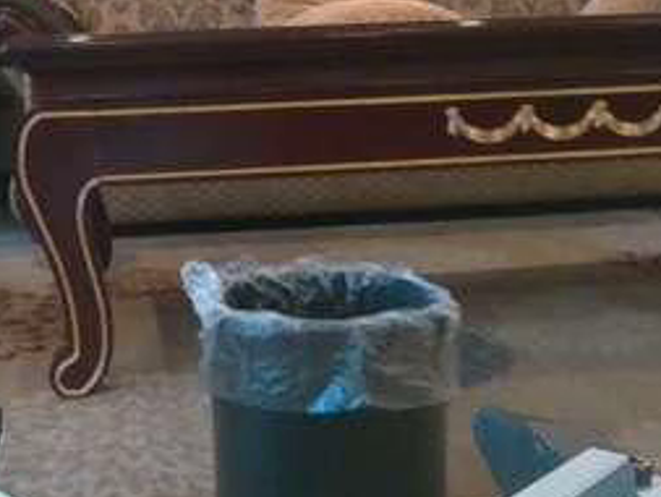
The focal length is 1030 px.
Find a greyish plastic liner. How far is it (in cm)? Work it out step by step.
Pixel: (309, 336)
Opposite edges: (202, 337), (458, 337)
Size in pixels = 458 - 202 = 256 px
Real size ≈ 22.0 cm
Depth = focal length × real size / size in pixels = 1030 × 22.0 / 256 = 88.5 cm
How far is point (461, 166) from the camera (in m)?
1.416
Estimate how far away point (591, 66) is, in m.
1.487
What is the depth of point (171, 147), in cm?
145.7
